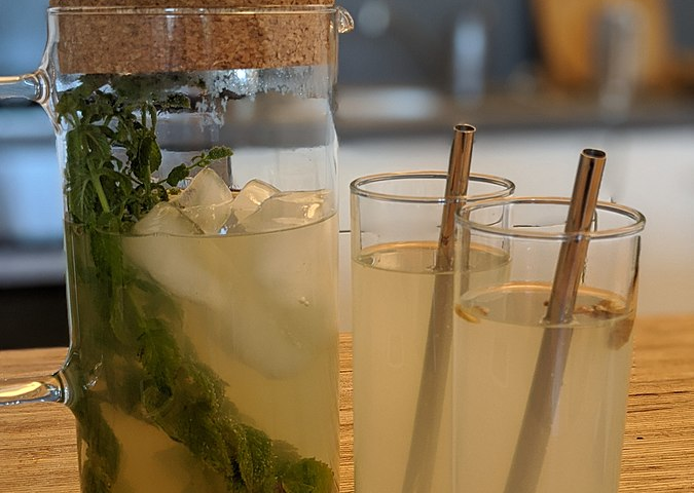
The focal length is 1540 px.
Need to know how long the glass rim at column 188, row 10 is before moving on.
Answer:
3.9 inches
